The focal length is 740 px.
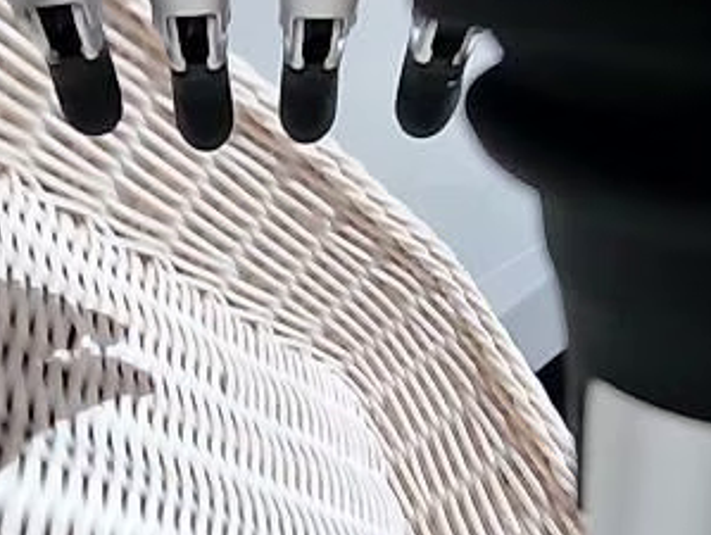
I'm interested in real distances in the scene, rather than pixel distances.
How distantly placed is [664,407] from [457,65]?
0.309 ft

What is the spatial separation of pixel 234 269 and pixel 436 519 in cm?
11.2

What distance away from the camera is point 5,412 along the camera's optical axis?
0.483 feet

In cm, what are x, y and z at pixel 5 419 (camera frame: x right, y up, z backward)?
(-7.5, -3.2, -14.6)

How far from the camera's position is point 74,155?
211mm

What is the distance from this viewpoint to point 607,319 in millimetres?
65

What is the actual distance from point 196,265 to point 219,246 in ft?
0.034

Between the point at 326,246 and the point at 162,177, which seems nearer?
the point at 162,177

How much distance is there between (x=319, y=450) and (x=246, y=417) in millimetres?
33

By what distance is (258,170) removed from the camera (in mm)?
243

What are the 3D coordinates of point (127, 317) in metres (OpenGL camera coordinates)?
(-0.066, -0.014, -0.205)

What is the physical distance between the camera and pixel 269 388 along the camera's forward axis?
24.4cm

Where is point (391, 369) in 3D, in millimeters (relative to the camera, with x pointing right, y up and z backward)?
(13, -41, -297)

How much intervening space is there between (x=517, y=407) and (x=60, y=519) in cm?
17.4

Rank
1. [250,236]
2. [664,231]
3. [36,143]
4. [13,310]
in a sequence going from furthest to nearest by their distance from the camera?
[250,236]
[36,143]
[13,310]
[664,231]

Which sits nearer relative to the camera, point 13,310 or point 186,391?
point 13,310

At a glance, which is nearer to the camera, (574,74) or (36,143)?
(574,74)

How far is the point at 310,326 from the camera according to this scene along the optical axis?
0.925 feet

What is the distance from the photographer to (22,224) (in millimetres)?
193

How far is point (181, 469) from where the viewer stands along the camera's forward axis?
0.599 ft

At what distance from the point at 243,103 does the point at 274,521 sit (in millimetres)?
125

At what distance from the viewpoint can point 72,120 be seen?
5.48 inches

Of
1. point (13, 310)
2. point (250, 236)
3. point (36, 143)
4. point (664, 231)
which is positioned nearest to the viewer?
point (664, 231)
